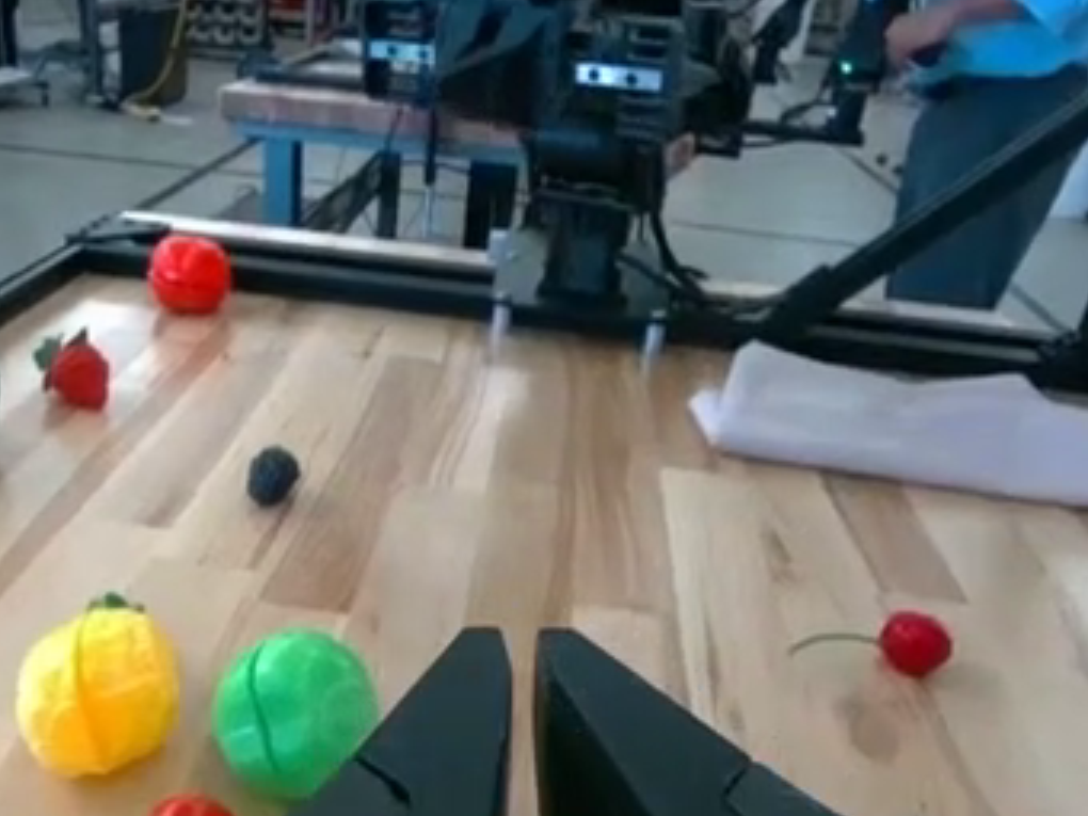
In 'the plain green ball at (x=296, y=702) is ___ the camera than the strawberry at (x=68, y=360)', which phrase, farther from or closer to, would make the sentence right?
(1) closer to
(2) farther from

1

To keep a tool well away from the strawberry at (x=68, y=360), on which side of the plain green ball should it wait, right or left in the image?
(1) left
(2) right

2

Turn the photo upside down with a half-turn. Is the plain green ball then to the right or left of the strawberry at (x=68, y=360)?
(1) right
(2) left

2

